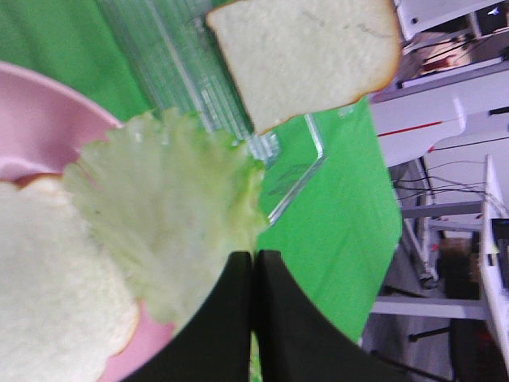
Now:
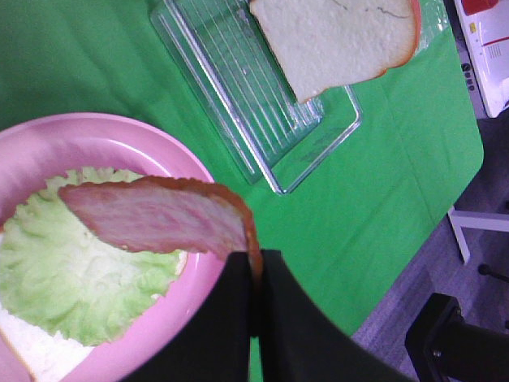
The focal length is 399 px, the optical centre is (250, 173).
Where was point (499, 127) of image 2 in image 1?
hidden
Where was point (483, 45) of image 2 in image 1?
hidden
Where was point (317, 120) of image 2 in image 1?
[273, 158]
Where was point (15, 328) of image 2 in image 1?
out of view
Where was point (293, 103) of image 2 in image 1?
[250, 134]
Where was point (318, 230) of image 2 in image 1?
hidden
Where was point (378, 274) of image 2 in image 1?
hidden
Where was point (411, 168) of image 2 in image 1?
[351, 226]
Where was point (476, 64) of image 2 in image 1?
hidden
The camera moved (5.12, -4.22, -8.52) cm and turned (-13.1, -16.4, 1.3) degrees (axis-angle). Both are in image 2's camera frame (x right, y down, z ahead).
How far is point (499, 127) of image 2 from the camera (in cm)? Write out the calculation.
Same point in image 1: hidden, so can't triangulate
Depth ≈ 222.9 cm
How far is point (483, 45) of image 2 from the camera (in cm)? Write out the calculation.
Same point in image 1: hidden, so can't triangulate
Depth ≈ 159.4 cm
